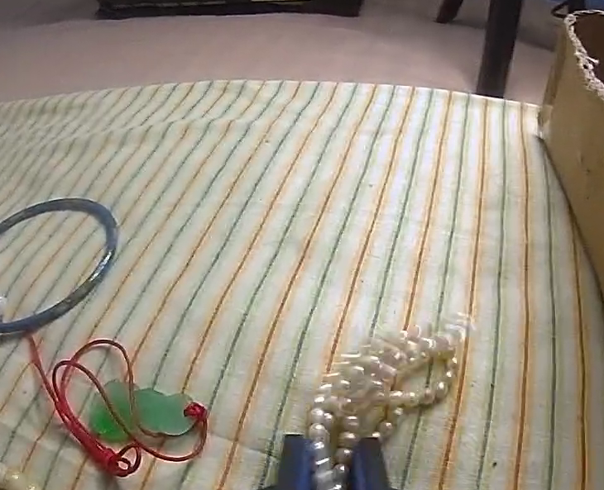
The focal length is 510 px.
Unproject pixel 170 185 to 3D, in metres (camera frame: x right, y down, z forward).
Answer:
(-0.053, -0.025, 0.201)

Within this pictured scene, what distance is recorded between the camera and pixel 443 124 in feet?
0.74

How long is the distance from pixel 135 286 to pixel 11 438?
0.06 metres

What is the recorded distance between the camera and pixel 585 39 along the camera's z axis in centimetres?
18.6

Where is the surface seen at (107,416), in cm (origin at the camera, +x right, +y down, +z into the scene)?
(-5.4, 4.6, 12.8)

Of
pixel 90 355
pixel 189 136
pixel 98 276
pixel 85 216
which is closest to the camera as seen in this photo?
pixel 90 355

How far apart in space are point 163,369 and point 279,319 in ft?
0.12

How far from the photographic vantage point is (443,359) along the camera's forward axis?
13.5 cm

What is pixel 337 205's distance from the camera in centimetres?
18.7

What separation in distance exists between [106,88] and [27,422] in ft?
0.71

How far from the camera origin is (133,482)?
0.374 feet

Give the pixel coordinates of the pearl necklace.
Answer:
(405,363)

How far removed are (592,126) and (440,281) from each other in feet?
0.23

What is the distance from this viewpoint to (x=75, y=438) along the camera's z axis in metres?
0.12

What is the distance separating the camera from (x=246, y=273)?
0.538ft

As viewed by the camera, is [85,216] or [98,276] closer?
[98,276]

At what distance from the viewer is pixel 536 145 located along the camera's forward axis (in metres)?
0.22

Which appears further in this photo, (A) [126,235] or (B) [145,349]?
(A) [126,235]
